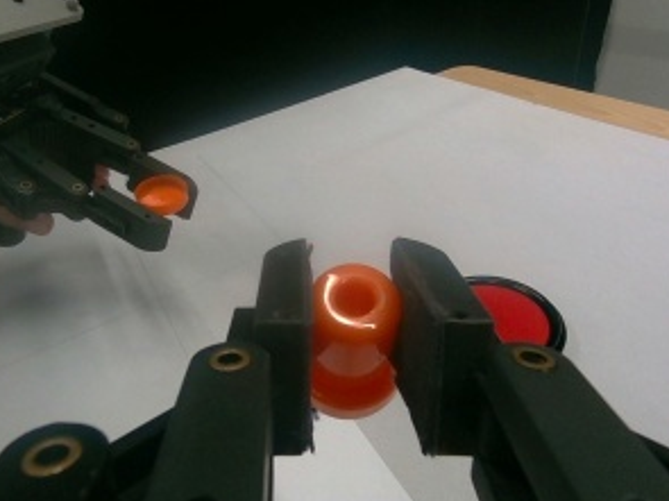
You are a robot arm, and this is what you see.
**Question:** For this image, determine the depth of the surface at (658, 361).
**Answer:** Somewhere near 9.0 inches.

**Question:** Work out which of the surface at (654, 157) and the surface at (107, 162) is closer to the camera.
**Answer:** I'd say the surface at (107, 162).

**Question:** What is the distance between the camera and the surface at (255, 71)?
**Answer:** About 29.6 inches from the camera.

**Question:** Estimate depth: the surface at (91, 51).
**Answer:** The camera is 23.4 inches from the surface at (91, 51).

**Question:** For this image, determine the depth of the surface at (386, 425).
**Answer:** Around 8.6 inches.

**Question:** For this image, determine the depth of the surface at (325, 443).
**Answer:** 8.5 inches or so.

